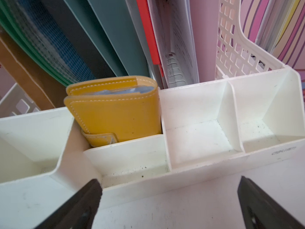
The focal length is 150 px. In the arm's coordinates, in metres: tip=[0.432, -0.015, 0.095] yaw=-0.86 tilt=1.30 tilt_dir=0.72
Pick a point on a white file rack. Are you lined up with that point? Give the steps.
White file rack: at (195, 172)
Spot straight below the gripper: (173, 223)
Offset right in the picture ≈ 0.025 m
Offset up in the picture ≈ 0.035 m
Picture right, in the arm's axes = (cos(yaw), sin(yaw)) = (cos(-0.86), sin(-0.86)) = (0.652, -0.758)
Picture up, in the arm's axes = (-sin(yaw), cos(yaw)) = (0.758, 0.652)
Move = offset right × picture right + offset up × picture up = 0.025 × (0.652, -0.758) + 0.035 × (0.758, 0.652) = (0.043, 0.004) m
New position = tip + move = (0.432, -0.015) + (0.043, 0.004) = (0.475, -0.011) m
Length of the move = √(0.043² + 0.004²) = 0.043 m
Lined up (within 0.02 m)? 0.043 ≥ 0.02, so no
